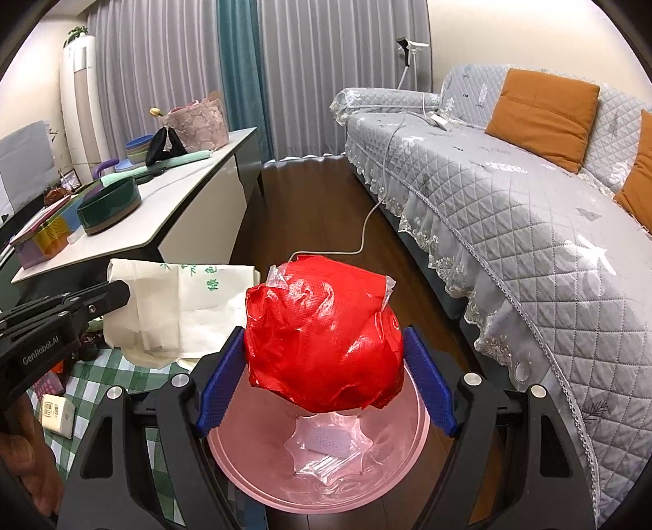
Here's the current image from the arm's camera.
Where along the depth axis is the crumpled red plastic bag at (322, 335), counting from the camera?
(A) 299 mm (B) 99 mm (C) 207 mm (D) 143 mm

B

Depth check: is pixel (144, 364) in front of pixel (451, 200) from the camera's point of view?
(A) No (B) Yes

B

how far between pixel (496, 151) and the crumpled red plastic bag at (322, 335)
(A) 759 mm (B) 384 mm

A

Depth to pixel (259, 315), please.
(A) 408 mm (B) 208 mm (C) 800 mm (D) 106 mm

D

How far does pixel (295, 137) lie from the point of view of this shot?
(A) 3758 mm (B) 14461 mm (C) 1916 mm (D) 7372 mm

C

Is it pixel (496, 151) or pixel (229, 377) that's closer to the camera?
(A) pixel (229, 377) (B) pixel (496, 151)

A

